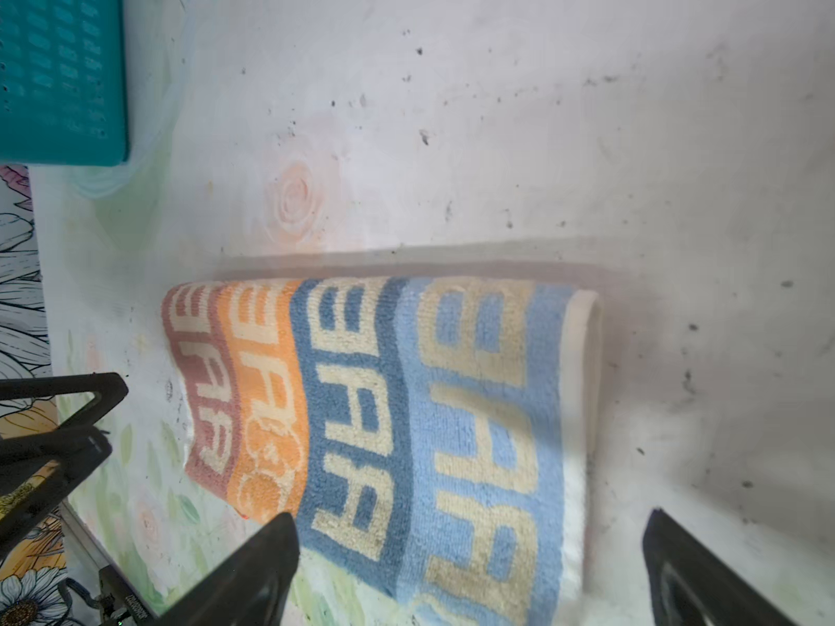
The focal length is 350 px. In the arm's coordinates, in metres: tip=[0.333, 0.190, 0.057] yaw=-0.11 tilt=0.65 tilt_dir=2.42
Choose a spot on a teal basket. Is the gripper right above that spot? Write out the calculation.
Teal basket: at (49, 44)
Going straight down, the gripper lands at: (515, 476)
Offset right in the image ≈ -0.316 m
Offset up in the image ≈ 0.212 m
Image right, in the arm's axes = (cos(yaw), sin(yaw)) = (cos(-0.11), sin(-0.11)) = (0.994, -0.110)
Image up, in the arm's axes = (-sin(yaw), cos(yaw)) = (0.110, 0.994)
Move = offset right * image right + offset up * image up = -0.316 * (0.994, -0.110) + 0.212 * (0.110, 0.994) = (-0.291, 0.245) m
Target = tip + move = (0.333, 0.190) + (-0.291, 0.245) = (0.042, 0.435) m
Length of the move = sqrt((-0.291)^2 + 0.245^2) = 0.380 m
Lined up (within 0.02 m)? 0.380 >= 0.02, so no
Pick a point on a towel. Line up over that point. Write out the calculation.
Towel: at (394, 405)
Going straight down, the gripper lands at: (515, 476)
Offset right in the image ≈ -0.049 m
Offset up in the image ≈ 0.018 m
Image right, in the arm's axes = (cos(yaw), sin(yaw)) = (cos(-0.11), sin(-0.11)) = (0.994, -0.110)
Image up, in the arm's axes = (-sin(yaw), cos(yaw)) = (0.110, 0.994)
Move = offset right * image right + offset up * image up = -0.049 * (0.994, -0.110) + 0.018 * (0.110, 0.994) = (-0.047, 0.023) m
Target = tip + move = (0.333, 0.190) + (-0.047, 0.023) = (0.286, 0.213) m
Length of the move = sqrt((-0.047)^2 + 0.023^2) = 0.052 m
Lined up before the move (within 0.02 m)? 0.052 >= 0.02, so no
